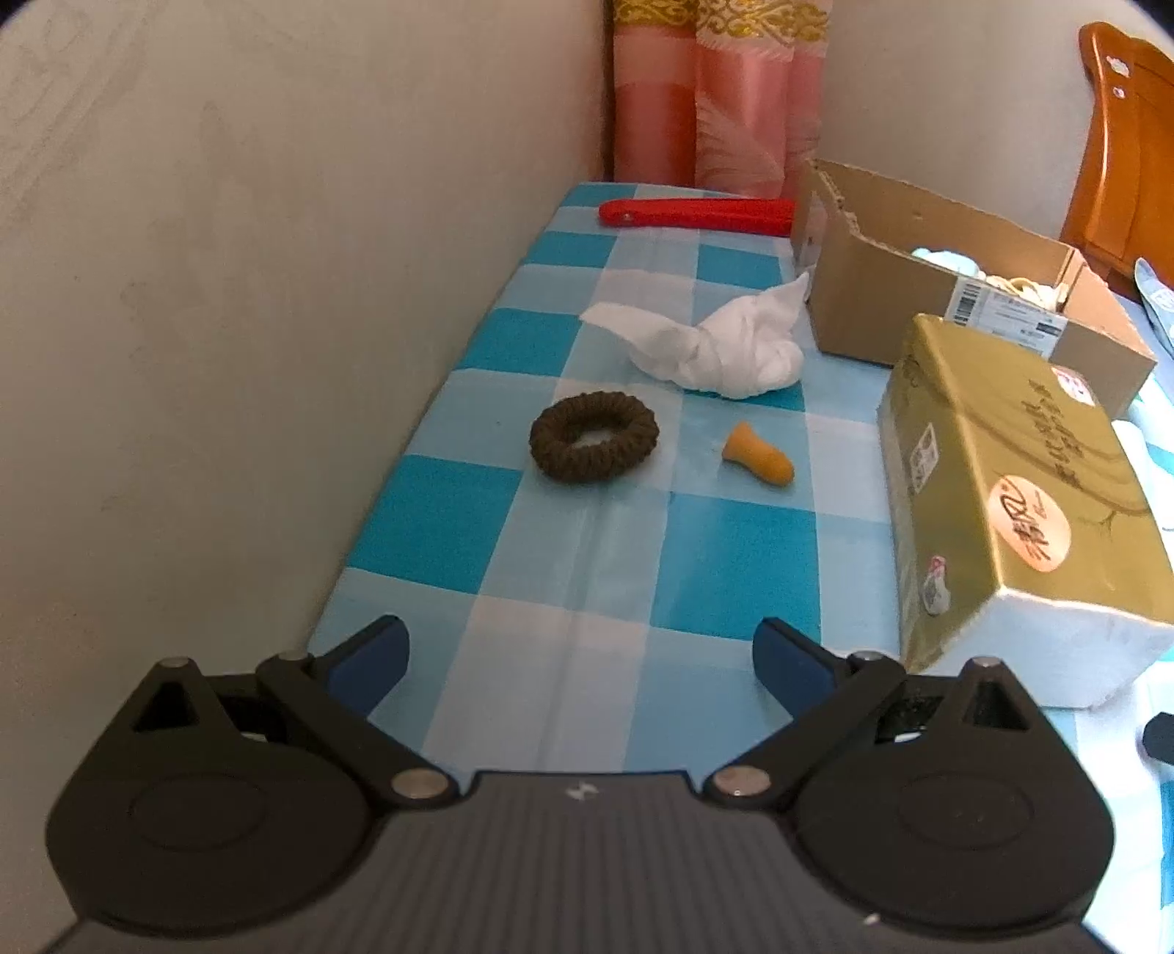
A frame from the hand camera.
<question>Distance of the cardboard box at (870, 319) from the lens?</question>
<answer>Roughly 8.9 in.</answer>
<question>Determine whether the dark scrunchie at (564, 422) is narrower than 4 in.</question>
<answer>yep</answer>
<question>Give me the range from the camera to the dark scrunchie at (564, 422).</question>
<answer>Estimated at 8.0 in.</answer>
